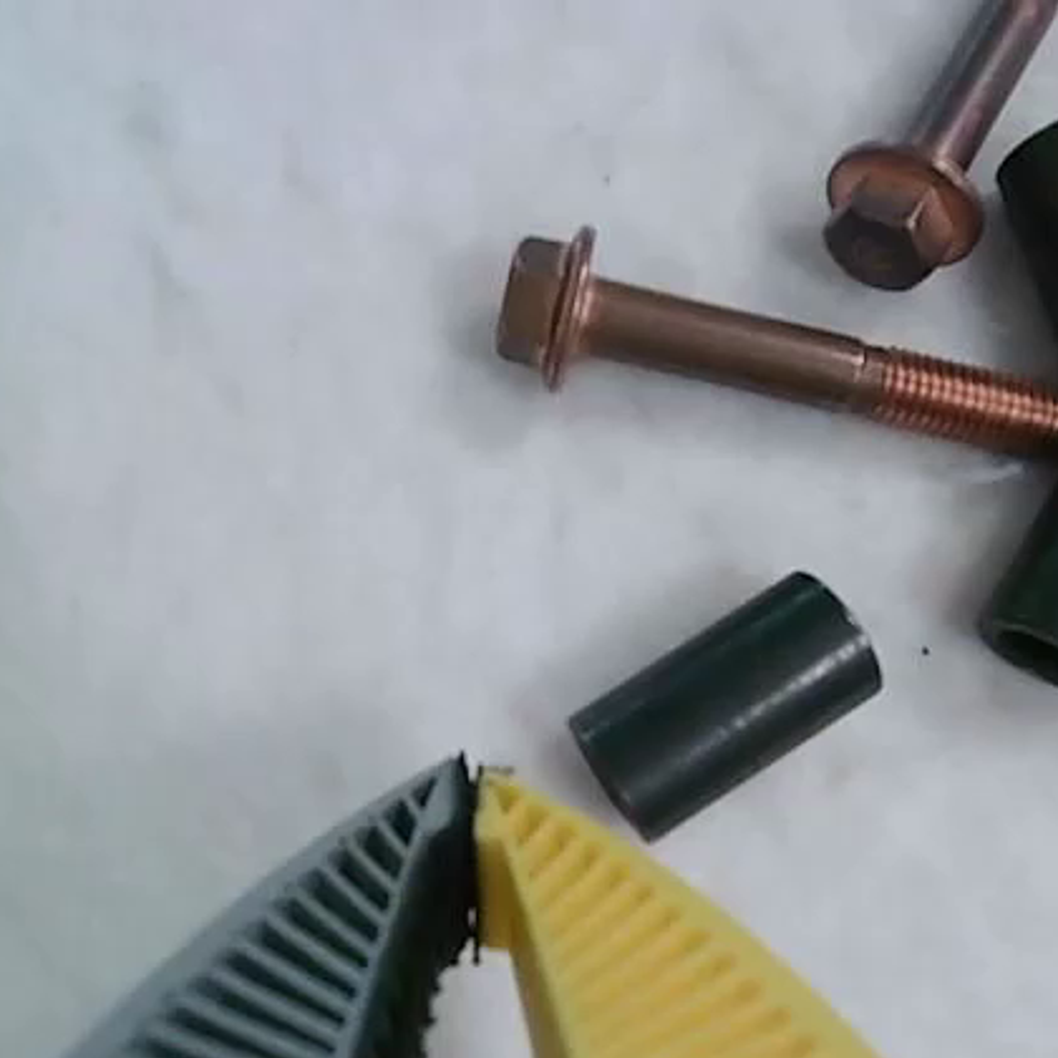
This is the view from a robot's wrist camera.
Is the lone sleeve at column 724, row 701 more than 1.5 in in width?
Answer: nope
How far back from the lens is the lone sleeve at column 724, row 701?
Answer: approximately 14.0 cm
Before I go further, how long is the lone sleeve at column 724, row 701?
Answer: approximately 3.8 cm
